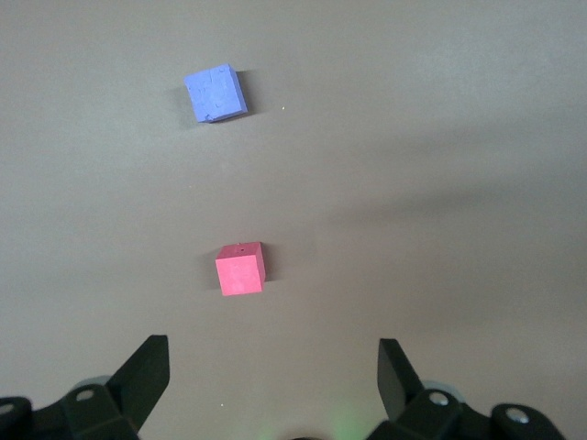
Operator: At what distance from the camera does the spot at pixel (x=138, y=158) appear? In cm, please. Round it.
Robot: 54 cm
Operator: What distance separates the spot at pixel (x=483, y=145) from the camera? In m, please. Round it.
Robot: 0.53 m
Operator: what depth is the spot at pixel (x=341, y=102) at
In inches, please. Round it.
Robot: 20 in
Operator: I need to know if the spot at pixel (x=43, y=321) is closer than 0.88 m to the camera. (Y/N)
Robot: Y
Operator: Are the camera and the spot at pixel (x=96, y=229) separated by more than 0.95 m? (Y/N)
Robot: N
